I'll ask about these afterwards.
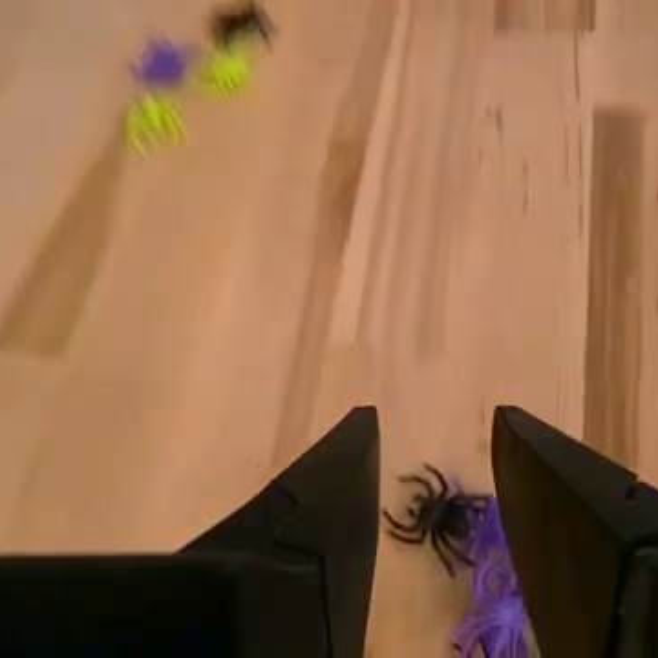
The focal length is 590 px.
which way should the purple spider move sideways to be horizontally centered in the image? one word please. right
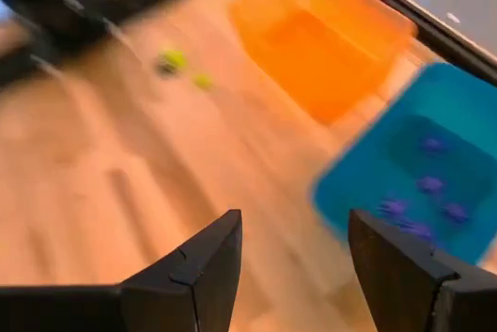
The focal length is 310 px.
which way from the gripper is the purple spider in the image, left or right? right
